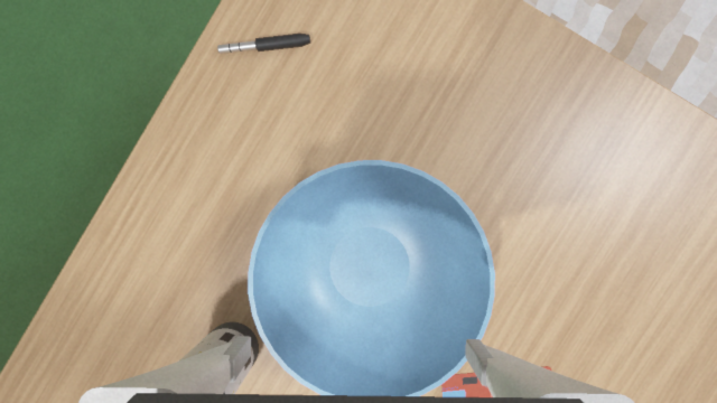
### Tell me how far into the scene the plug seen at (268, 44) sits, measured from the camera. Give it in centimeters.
28.3

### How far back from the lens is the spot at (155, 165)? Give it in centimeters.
29.5

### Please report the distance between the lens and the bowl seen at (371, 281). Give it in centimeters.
29.0

